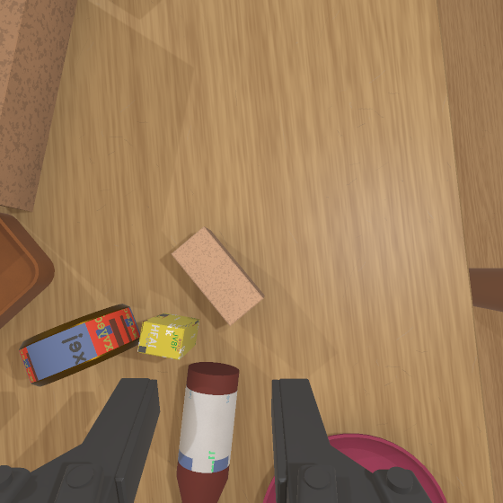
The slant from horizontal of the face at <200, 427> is 7°.
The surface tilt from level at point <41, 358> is 15°.
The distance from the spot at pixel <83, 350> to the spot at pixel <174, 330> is 6.4 cm.
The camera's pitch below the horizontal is 86°.
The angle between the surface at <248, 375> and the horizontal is 0°.
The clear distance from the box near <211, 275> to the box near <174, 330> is 2.3 cm.
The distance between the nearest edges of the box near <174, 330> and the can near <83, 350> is 0.6 cm.
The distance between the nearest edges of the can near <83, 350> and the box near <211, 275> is 5.3 cm.
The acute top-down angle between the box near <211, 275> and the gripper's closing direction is 50°.
